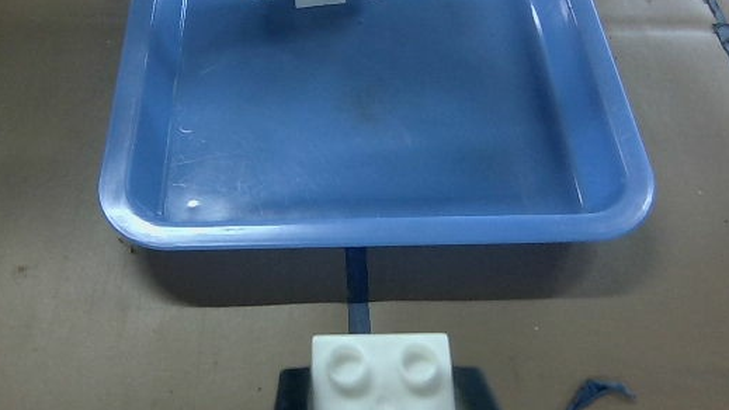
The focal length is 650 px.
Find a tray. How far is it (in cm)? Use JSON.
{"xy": [444, 110], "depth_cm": 37.0}
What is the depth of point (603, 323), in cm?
30.4
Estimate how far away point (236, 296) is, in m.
0.31
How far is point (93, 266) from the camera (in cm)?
31.5
